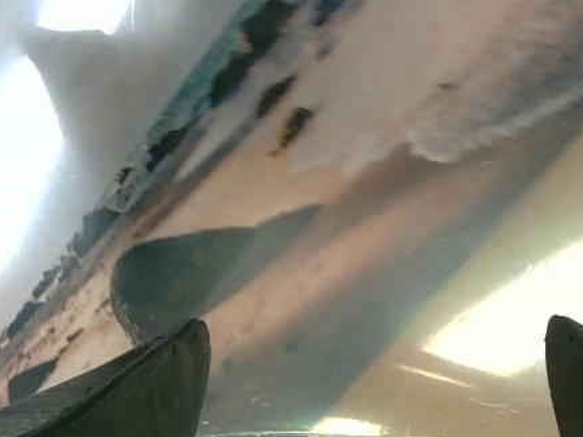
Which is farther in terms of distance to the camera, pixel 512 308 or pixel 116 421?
pixel 512 308

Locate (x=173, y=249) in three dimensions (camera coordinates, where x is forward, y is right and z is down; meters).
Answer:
(0.180, -0.034, 0.010)

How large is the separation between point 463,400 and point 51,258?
0.161 m

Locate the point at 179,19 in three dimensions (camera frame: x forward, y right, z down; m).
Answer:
(0.157, -0.027, -0.050)

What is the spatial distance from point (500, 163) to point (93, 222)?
0.420ft

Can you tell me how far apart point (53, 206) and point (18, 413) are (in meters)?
0.085

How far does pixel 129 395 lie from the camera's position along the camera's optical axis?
0.105 metres

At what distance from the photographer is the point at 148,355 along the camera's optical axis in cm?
12.0

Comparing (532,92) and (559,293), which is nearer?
(532,92)

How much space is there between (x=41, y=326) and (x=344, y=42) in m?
0.120

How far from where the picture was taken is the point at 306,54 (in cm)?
16.6

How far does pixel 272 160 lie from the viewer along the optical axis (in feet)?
0.576

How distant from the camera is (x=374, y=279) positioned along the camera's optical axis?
198 millimetres

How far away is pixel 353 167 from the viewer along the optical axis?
0.181 meters

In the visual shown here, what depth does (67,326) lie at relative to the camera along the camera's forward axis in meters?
0.182

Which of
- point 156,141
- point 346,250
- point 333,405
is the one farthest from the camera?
point 333,405

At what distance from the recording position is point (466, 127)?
0.603 ft

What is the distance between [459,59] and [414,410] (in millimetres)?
136

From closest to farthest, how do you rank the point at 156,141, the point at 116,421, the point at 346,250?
the point at 116,421
the point at 156,141
the point at 346,250

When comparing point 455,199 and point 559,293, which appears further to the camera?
point 559,293

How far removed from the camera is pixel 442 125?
0.182m

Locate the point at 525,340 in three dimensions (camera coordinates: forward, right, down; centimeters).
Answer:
(22.5, 9.6, 5.0)

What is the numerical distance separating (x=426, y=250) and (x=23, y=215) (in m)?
0.122
